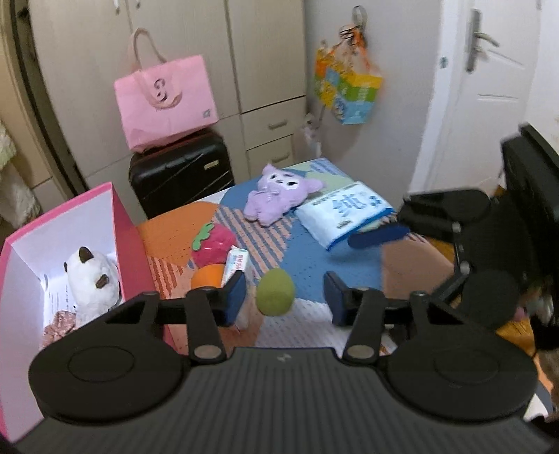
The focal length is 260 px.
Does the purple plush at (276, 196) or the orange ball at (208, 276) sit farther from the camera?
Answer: The purple plush.
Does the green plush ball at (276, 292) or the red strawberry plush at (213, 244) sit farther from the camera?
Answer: The red strawberry plush.
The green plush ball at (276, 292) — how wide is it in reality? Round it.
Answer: 4 cm.
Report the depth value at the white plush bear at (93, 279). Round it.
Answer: 23 cm.
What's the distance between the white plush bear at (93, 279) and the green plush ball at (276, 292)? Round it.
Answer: 21 cm.
